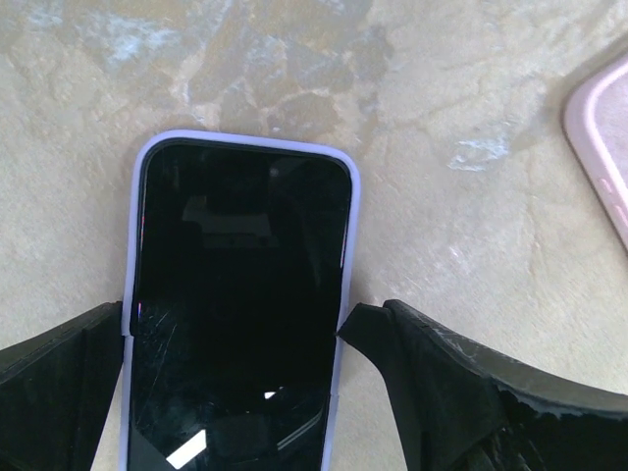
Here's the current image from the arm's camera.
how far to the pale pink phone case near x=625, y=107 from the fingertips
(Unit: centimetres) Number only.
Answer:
16
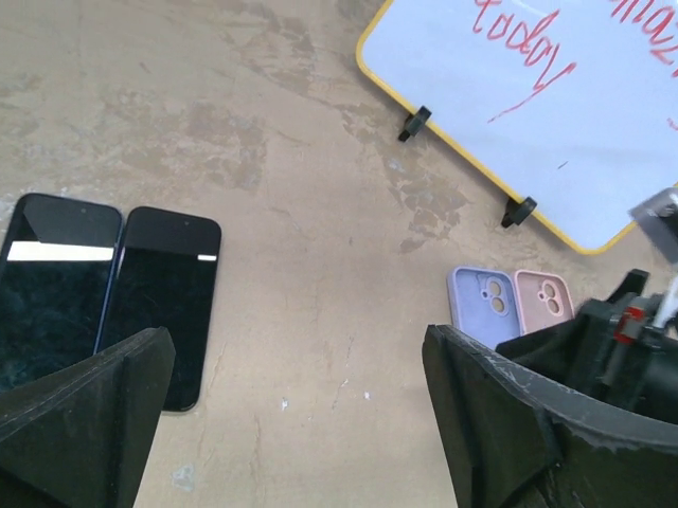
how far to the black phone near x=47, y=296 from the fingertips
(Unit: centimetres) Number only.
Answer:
23
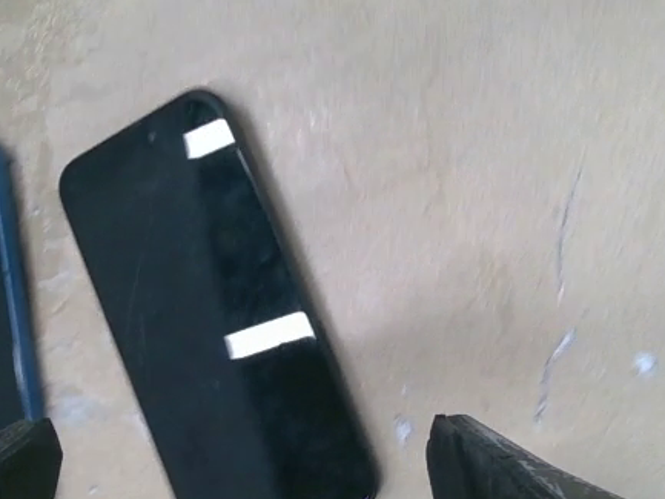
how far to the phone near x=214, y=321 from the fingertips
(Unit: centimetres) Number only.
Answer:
8
